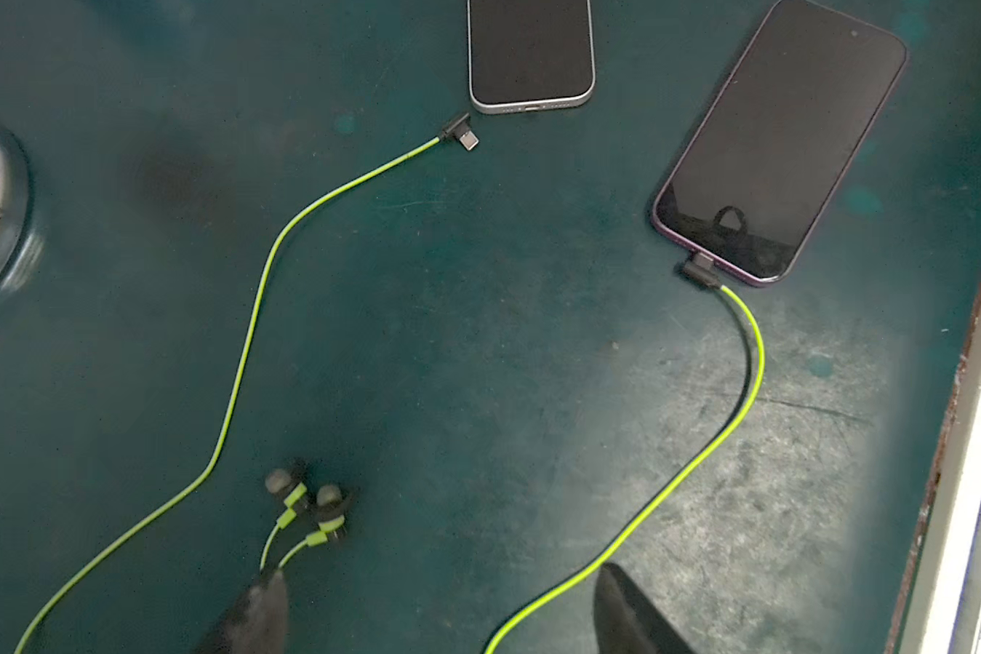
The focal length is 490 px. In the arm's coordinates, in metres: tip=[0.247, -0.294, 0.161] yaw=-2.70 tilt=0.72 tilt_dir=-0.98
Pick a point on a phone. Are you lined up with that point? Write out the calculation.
Phone: pixel (745, 196)
Spot straight below the gripper: (479, 509)
Error right in the picture ≈ 0.140 m
Error up in the picture ≈ 0.144 m
Picture right, in the arm's axes = (cos(yaw), sin(yaw)) = (cos(-2.70), sin(-2.70)) = (-0.904, -0.427)
Picture up, in the arm's axes = (-sin(yaw), cos(yaw)) = (0.427, -0.904)
Move = error right × picture right + error up × picture up = 0.140 × (-0.904, -0.427) + 0.144 × (0.427, -0.904) = (-0.065, -0.190) m
Goal = tip + move = (0.247, -0.294) + (-0.065, -0.190) = (0.182, -0.484) m
Length of the move = √((-0.065)² + (-0.190)²) = 0.201 m
Lined up (within 0.02 m)? 0.201 ≥ 0.02, so no
